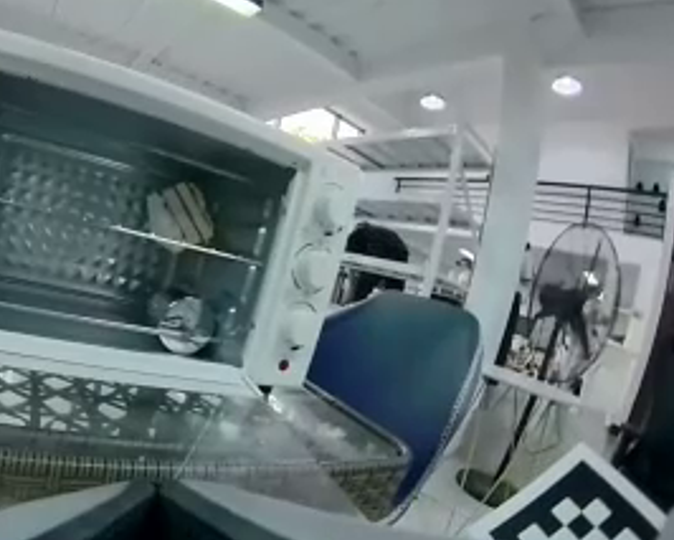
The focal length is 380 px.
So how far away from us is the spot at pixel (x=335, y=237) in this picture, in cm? 42.2 cm
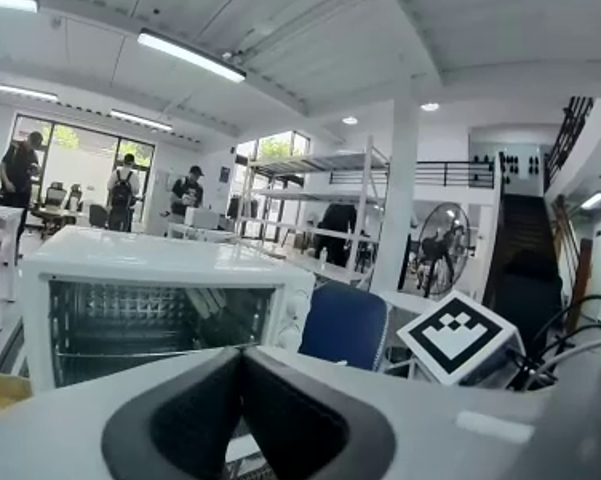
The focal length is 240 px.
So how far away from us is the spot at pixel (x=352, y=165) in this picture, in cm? 289.9 cm
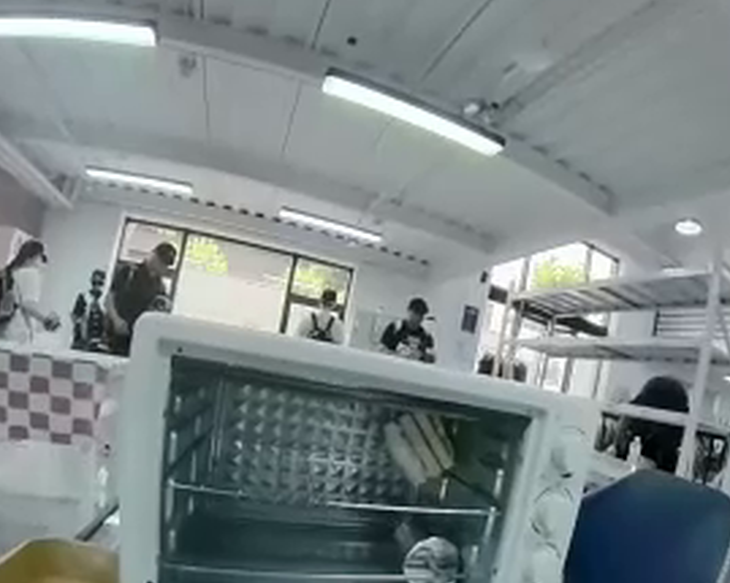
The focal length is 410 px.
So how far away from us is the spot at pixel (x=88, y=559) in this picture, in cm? 31.2 cm
